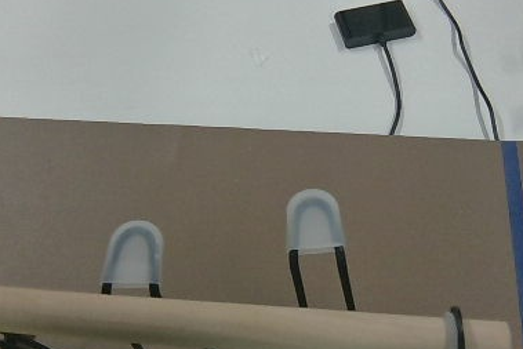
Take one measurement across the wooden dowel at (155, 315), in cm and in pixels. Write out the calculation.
True size ~ 1.3 cm
Edges: (153, 343), (157, 300)
Size in pixels = sqrt((157 - 153)**2 + (343 - 300)**2) = 43 px
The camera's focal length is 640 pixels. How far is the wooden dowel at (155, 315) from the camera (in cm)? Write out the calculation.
Distance = focal length * true size / size in pixels = 640 * 1.3 / 43 = 19.3 cm
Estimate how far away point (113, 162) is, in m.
0.447
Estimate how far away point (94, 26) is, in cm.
68.3
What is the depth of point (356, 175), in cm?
43.2
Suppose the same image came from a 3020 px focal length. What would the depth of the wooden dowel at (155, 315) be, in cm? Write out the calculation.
Distance = focal length * true size / size in pixels = 3020 * 1.3 / 43 = 91.3 cm
